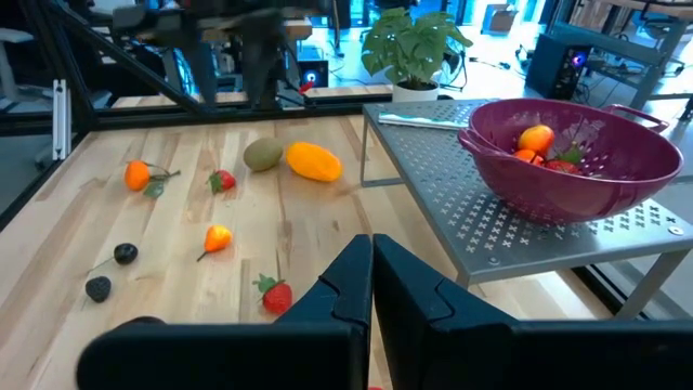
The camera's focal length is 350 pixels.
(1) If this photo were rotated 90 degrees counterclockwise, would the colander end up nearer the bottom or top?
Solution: top
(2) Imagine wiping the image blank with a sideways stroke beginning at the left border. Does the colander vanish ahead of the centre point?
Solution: no
